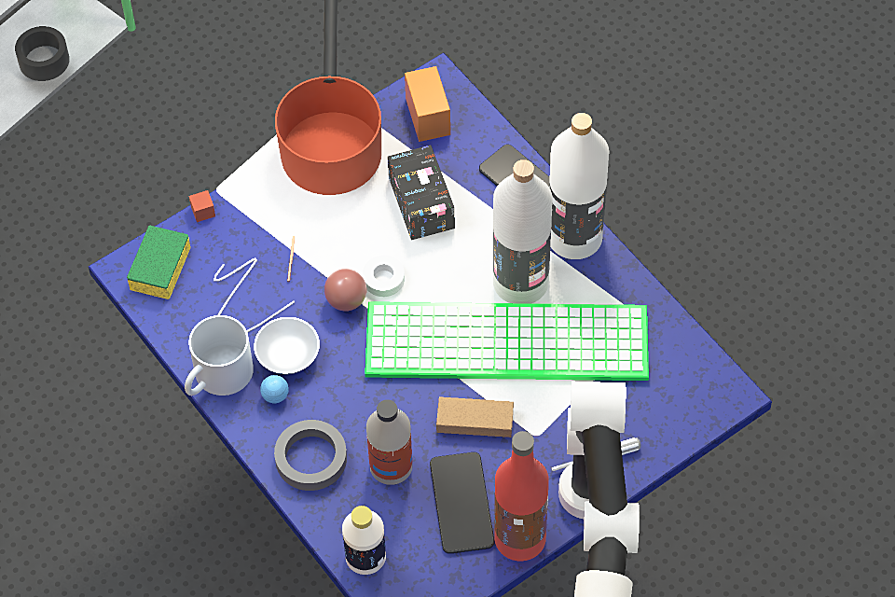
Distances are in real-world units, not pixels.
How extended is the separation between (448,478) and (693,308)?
107.5cm

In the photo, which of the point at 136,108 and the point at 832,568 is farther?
the point at 136,108

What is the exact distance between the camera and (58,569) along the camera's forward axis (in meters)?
4.20

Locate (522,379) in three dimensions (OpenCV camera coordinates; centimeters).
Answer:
(11.5, 12.4, 361.9)

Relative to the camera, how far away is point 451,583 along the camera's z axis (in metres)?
3.44

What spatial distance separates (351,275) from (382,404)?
315 millimetres

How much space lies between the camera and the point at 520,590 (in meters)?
4.16

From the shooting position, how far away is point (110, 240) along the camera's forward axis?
14.964 ft

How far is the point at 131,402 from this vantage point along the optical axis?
4372 millimetres

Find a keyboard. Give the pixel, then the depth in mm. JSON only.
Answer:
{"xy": [507, 340], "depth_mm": 3642}

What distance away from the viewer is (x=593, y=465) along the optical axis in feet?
10.19

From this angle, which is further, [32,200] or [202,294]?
[32,200]

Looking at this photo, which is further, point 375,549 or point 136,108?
point 136,108

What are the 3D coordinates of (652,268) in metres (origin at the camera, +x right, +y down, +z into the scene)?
(0.391, -0.058, 4.511)

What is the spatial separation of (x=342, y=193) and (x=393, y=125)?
0.16 m

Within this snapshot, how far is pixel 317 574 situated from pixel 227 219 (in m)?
0.74

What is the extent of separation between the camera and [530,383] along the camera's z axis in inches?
142.41

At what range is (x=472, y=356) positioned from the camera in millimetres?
3624
